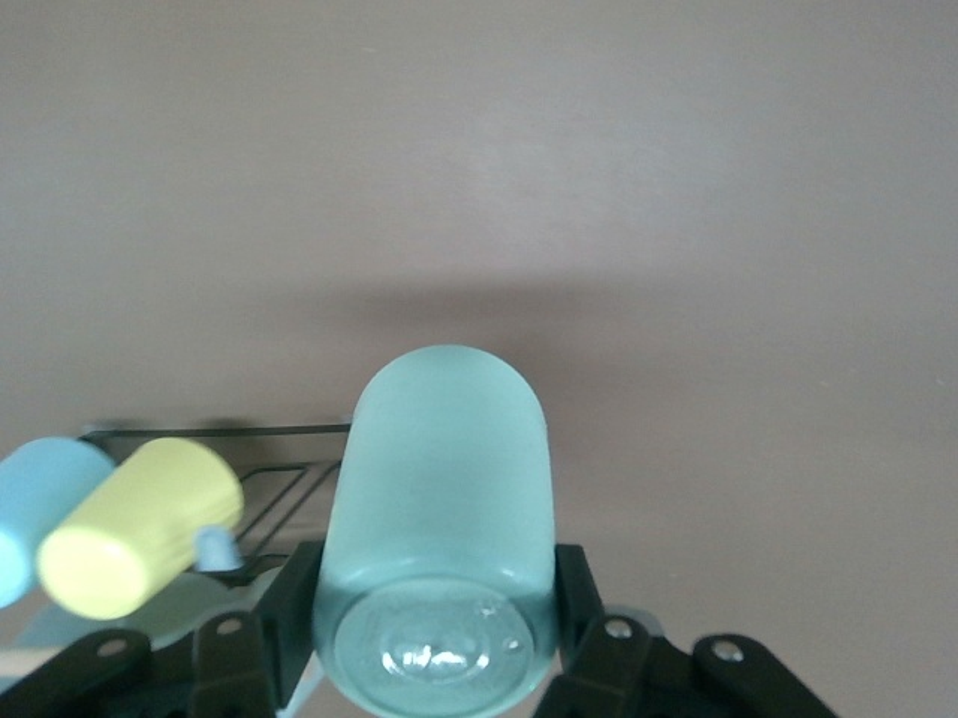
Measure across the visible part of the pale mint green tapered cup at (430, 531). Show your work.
Physical size ≈ 5.5 cm
Endpoints: (328, 531), (553, 531)
Size in the image = 553 − 328 = 225 px
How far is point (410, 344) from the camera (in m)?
0.416
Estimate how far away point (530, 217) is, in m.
0.390
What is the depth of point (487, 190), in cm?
38.8
